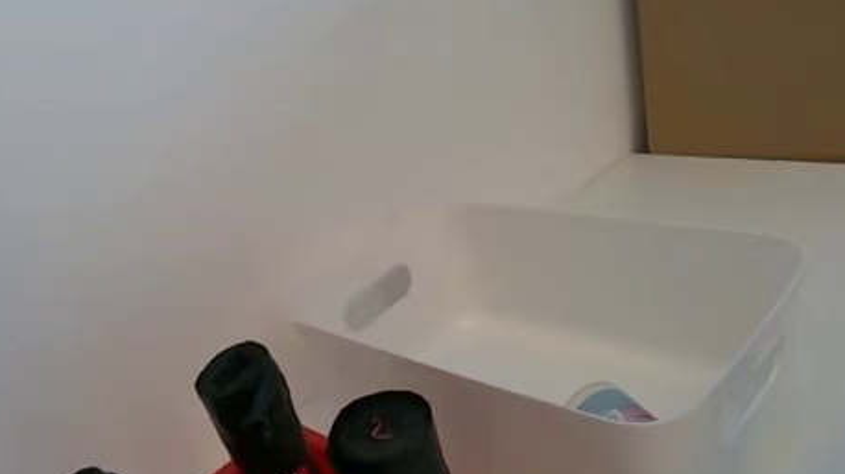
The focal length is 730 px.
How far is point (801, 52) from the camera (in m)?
0.70
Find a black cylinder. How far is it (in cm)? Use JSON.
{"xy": [242, 388], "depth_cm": 36.8}
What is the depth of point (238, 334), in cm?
56.7
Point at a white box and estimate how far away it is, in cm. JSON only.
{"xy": [484, 308], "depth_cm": 64.1}
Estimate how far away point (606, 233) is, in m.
0.52
